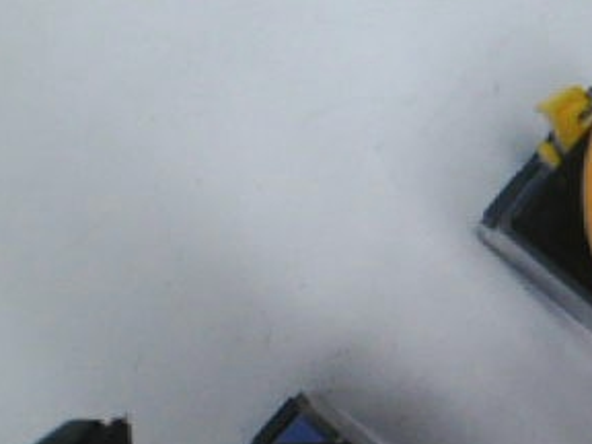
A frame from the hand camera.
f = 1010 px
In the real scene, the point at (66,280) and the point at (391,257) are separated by 55 millimeters, point to point.
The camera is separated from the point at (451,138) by 177 millimeters.
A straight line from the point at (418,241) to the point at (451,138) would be 19 millimeters long.
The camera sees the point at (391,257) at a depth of 176 millimeters.
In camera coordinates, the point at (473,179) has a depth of 176 millimeters.
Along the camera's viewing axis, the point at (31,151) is 179 millimeters out.
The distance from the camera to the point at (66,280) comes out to 178 millimeters.
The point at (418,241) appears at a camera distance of 176 millimeters.
